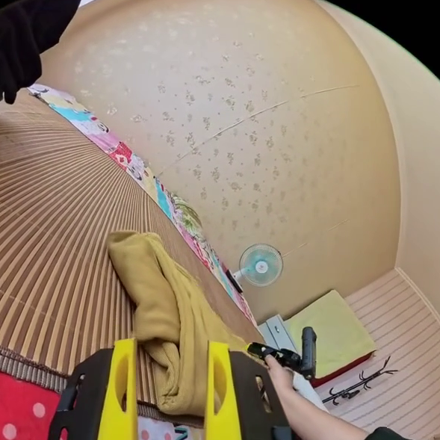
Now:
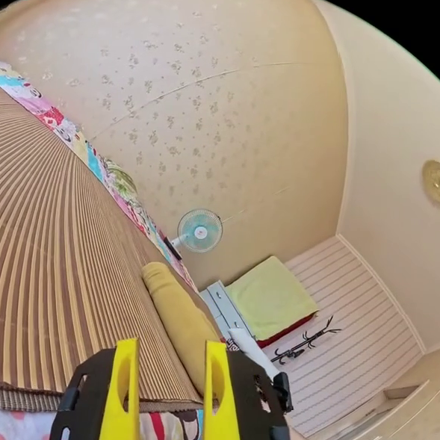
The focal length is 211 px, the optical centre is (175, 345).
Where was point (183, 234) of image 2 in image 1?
[244, 267]
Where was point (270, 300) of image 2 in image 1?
[328, 337]
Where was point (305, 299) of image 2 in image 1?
[363, 337]
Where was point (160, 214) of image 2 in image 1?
[223, 248]
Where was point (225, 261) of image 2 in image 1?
[284, 296]
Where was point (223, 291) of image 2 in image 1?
[282, 325]
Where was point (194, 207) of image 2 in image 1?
[256, 241]
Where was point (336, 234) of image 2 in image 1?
[395, 267]
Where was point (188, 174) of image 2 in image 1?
[250, 209]
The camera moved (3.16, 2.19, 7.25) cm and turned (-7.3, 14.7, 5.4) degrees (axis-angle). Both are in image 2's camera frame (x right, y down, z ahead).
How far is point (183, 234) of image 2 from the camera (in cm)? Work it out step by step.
Same point in image 1: (244, 267)
Lens distortion: too large to triangulate
Depth by eye ≈ 208.8 cm
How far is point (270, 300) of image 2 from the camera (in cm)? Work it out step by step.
Same point in image 1: (328, 337)
Lens distortion: too large to triangulate
Depth by eye ≈ 307.0 cm
